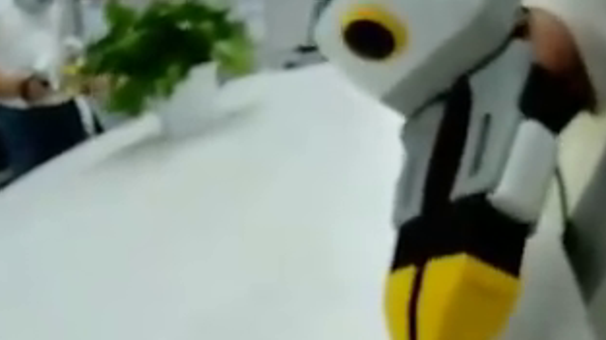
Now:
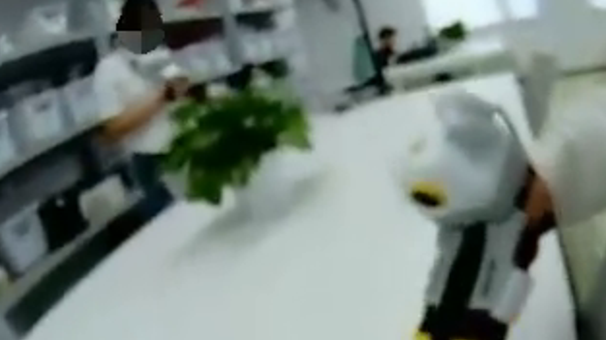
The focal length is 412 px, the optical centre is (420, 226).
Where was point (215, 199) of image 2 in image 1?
[135, 111]
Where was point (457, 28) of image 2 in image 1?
hidden
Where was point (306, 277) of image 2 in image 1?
[208, 179]
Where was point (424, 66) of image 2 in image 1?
hidden
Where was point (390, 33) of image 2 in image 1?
hidden
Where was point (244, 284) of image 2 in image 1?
[137, 188]
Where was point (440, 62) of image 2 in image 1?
hidden
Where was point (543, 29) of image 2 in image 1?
hidden
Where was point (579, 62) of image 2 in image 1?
hidden
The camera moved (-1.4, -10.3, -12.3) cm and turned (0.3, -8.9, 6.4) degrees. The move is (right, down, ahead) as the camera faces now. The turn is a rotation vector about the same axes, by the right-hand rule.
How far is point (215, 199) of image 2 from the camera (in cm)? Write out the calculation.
Match in image 1: (135, 111)
Lens distortion: too large to triangulate
Depth by eye ≈ 83.0 cm
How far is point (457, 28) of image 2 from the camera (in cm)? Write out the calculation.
Match in image 1: hidden, so can't triangulate
Depth by eye ≈ 370.3 cm
